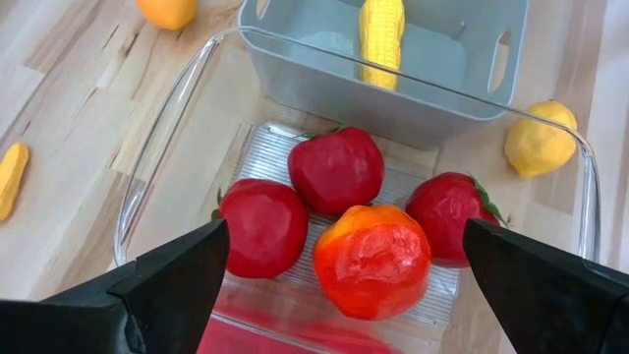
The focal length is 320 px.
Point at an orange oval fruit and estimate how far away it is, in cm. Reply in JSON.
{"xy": [371, 249], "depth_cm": 18.4}
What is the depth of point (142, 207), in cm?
25.6
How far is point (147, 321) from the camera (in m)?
0.065
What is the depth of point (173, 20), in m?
0.271
